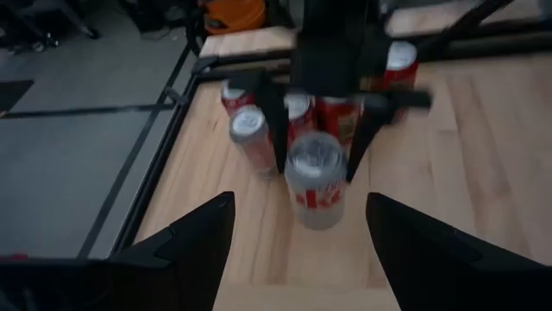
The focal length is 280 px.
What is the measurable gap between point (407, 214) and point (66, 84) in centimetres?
324.3

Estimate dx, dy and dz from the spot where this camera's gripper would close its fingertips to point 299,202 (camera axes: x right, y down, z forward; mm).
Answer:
(13, 28, 186)

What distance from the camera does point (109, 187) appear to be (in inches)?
67.02

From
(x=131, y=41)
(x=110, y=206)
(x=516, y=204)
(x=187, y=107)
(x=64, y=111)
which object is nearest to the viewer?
(x=516, y=204)

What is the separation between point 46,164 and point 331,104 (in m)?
2.360

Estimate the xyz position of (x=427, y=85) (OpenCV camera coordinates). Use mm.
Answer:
(272, -132, 504)

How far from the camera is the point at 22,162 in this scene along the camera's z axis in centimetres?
204.3

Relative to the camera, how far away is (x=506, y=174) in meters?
0.385

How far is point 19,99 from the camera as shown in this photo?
2.576m

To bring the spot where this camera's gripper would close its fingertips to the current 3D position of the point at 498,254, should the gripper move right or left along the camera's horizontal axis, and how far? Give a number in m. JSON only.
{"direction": "right", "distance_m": 0.039}

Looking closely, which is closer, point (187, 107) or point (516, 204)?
point (516, 204)

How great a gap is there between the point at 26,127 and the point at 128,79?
92.5cm

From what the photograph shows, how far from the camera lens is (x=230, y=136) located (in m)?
0.403

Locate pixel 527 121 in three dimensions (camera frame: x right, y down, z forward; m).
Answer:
(0.381, -0.056, 0.421)

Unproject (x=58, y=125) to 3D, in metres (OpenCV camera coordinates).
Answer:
(-1.758, -0.257, 2.210)

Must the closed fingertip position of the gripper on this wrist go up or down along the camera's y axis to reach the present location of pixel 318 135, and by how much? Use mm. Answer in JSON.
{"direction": "up", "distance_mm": 42}

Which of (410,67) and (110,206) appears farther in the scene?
(110,206)

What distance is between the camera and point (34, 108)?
243.5 centimetres

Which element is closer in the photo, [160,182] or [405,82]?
[405,82]

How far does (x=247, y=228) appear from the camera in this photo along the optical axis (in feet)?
1.419

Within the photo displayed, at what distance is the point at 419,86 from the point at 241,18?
1593mm

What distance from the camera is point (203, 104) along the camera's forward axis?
24.59 inches

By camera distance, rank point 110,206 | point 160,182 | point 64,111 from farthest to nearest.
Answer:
point 64,111, point 110,206, point 160,182

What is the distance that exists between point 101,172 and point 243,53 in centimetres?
158.0

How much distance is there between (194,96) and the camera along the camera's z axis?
0.648 metres

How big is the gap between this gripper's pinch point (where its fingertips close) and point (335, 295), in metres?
0.163

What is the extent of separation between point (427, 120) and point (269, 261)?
341 millimetres
